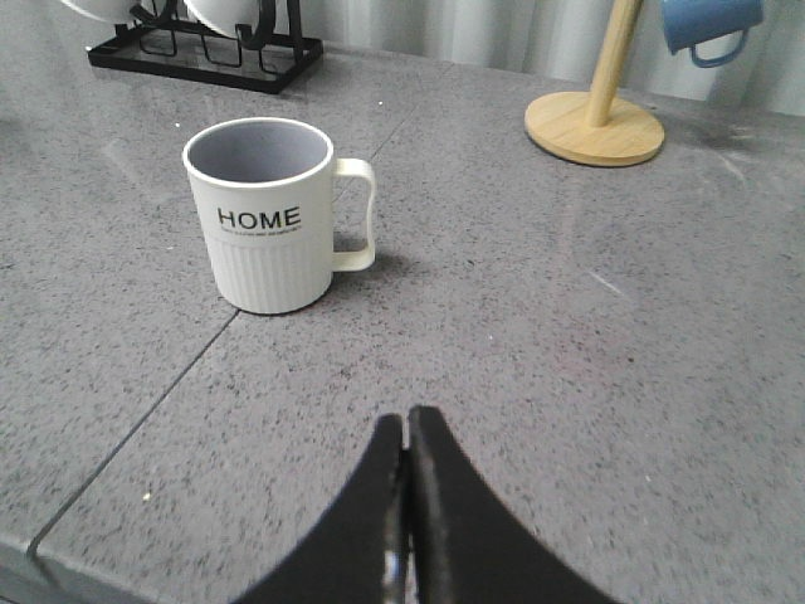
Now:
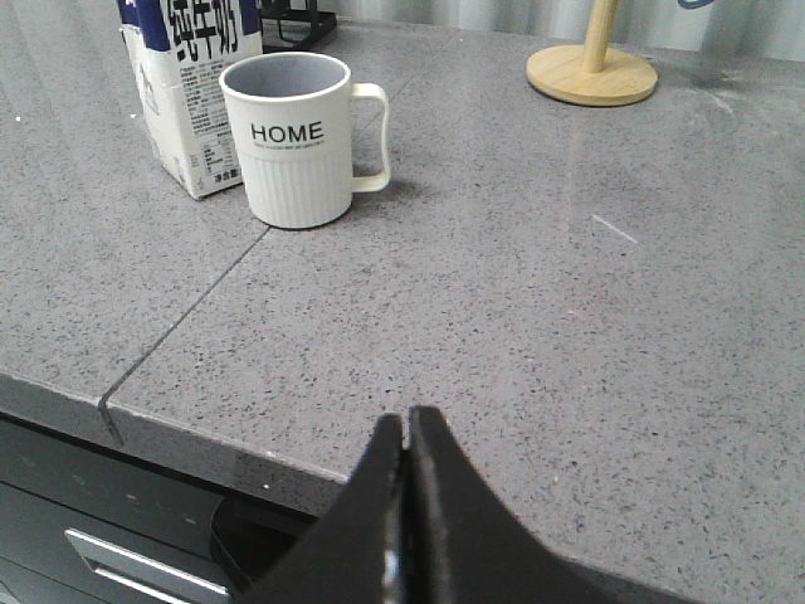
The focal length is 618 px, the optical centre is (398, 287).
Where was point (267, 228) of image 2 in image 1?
[235, 312]
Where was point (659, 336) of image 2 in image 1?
[673, 473]
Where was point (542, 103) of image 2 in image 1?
[541, 160]
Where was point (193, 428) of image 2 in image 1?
[135, 589]
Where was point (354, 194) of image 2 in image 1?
[334, 273]
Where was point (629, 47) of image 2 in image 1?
[632, 93]
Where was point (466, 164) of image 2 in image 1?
[458, 234]
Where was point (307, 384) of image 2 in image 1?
[271, 530]
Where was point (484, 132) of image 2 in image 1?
[479, 194]
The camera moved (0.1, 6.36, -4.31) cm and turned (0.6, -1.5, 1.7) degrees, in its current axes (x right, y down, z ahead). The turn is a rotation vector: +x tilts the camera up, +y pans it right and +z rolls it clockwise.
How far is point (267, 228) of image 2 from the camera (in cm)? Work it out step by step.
Same point in image 1: (235, 312)
Lens distortion: small
Without the rotation = (235, 312) rotated by (-0.6, 1.5, -1.7) degrees = (253, 323)
Disparity in y = 323 - 228 = 95 px
Pixels from centre = 323 - 287 = 36 px
Depth = (focal length × move down - pixels from centre × move ahead) / disparity = (618 × 6.36 - 36 × (-4.31)) / 95 = (3930.48 - (-155.16)) / 95 = 4085.64 / 95 = 43.0 cm
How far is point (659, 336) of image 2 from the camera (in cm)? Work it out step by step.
Same point in image 1: (673, 473)
Lens distortion: small
Without the rotation = (673, 473) rotated by (-0.6, 1.5, -1.7) degrees = (699, 474)
Disparity in y = 474 - 336 = 138 px
Pixels from centre = 474 - 287 = 187 px
Depth = (focal length × move down - pixels from centre × move ahead) / disparity = (618 × 6.36 - 187 × (-4.31)) / 138 = (3930.48 - (-805.97)) / 138 = 4736.45 / 138 = 34.3 cm
